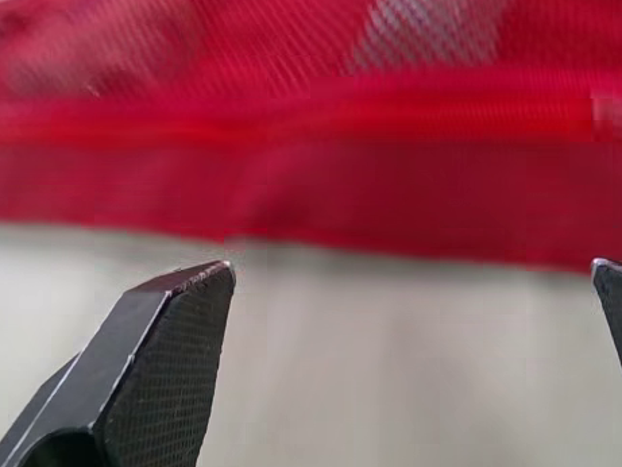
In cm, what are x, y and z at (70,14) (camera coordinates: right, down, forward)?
(-11.0, -10.1, 25.1)

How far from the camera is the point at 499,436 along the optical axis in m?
0.10

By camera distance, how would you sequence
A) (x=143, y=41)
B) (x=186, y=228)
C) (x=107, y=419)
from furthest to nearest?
1. (x=143, y=41)
2. (x=186, y=228)
3. (x=107, y=419)

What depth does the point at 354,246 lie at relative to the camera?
5.56 inches

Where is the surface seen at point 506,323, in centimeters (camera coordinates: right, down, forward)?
(4.4, 2.0, 11.4)

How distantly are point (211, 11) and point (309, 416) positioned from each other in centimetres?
16.9

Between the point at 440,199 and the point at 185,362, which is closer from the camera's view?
the point at 185,362

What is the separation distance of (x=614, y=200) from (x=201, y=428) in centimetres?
10.3

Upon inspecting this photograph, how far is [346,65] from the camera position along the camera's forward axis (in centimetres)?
16.6

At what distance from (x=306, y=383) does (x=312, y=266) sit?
33 millimetres

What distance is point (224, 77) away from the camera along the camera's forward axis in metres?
0.19

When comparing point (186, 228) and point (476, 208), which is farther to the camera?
point (186, 228)

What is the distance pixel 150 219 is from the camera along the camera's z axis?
0.578 feet

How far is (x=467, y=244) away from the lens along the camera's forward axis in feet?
0.42

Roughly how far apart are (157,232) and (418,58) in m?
0.10

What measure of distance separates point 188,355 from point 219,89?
130 mm

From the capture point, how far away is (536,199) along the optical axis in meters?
0.12

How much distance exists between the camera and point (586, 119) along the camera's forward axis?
124mm

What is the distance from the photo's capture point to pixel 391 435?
112mm

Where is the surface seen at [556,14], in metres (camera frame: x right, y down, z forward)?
(0.071, -0.064, 0.148)

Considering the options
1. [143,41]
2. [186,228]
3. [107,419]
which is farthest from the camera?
[143,41]

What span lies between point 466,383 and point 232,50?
0.15 metres

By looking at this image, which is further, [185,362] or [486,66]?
[486,66]
